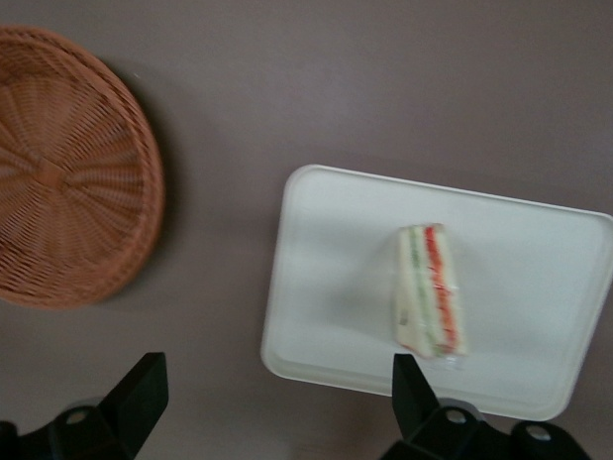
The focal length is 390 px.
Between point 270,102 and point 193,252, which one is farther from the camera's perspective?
point 193,252

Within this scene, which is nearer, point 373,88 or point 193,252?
point 373,88

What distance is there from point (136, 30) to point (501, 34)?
1.260ft

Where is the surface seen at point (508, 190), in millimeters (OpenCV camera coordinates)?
(223, -43, 420)

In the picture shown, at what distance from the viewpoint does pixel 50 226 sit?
45.6cm

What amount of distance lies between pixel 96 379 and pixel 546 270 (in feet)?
1.90

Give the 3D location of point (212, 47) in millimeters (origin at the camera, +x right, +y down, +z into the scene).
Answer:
(-101, -196, 415)

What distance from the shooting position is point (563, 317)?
0.44m

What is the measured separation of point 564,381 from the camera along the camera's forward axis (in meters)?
0.46

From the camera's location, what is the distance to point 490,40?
1.284 feet

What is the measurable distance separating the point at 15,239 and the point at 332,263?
1.248ft

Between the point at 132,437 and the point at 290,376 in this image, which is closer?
the point at 132,437

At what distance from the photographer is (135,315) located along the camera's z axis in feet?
1.59

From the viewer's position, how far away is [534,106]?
40.1 centimetres

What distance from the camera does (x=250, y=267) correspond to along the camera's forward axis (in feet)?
1.51

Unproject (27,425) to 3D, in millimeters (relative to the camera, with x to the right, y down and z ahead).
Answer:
(-386, 271, 531)

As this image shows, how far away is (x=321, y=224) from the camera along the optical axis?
0.44 m

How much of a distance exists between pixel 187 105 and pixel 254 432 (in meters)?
0.42

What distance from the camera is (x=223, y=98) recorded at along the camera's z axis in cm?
42.4

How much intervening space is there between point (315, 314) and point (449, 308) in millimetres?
160

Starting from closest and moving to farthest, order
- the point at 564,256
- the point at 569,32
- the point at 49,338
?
1. the point at 569,32
2. the point at 564,256
3. the point at 49,338

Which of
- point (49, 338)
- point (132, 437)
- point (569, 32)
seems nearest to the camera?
point (132, 437)

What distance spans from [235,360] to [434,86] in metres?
0.40
